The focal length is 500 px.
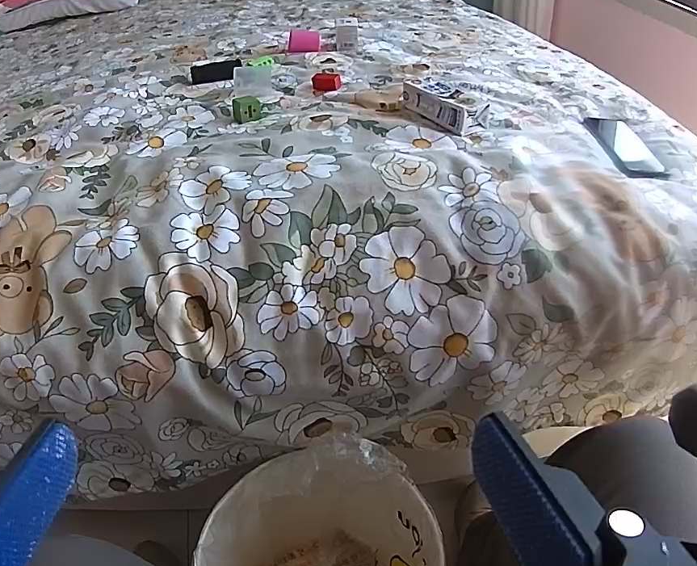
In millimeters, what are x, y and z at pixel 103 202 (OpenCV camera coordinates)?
(-251, -85, 462)

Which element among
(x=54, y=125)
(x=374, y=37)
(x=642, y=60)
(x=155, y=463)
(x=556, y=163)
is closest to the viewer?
(x=155, y=463)

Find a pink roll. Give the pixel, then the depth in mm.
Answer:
[303, 41], 816 mm

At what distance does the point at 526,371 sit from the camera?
457 millimetres

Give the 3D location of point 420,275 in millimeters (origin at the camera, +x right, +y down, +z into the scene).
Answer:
(61, -6, 415)

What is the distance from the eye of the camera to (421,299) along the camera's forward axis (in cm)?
41.1

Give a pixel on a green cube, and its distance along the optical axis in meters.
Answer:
(246, 108), 0.610 meters

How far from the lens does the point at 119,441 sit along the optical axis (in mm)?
424

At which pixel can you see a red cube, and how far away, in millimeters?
[325, 81], 700 millimeters

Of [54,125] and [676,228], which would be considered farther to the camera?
[54,125]

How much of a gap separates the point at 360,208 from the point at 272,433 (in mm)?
221

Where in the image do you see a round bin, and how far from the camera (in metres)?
[321, 564], 0.664 metres

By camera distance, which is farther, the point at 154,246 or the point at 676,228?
the point at 676,228

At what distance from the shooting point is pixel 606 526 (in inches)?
2.87

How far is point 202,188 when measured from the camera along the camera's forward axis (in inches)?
18.15

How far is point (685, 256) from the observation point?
1.436 feet

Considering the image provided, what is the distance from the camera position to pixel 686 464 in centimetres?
32.5

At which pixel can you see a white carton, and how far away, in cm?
[434,106], 58.5 cm

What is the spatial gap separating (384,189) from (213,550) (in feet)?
1.350

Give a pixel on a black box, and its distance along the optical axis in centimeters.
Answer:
(214,72), 73.5 centimeters

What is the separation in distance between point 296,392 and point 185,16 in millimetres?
1307

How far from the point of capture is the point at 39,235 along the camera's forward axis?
1.325 feet

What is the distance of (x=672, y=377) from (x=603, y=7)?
5.524ft
